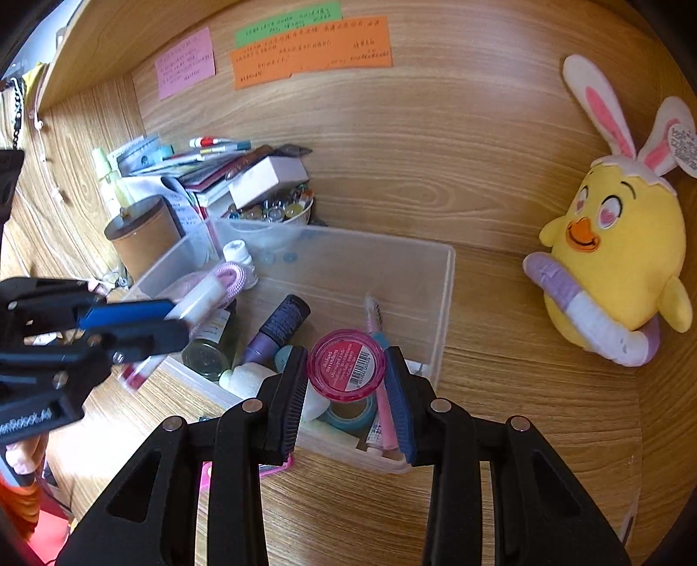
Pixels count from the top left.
Say how far pixel x=493, y=147 is from pixel x=133, y=331. I need it in meters. Answer: 0.328 meters
Give the pixel coordinates of the purple bottle. Answer: x=275, y=331
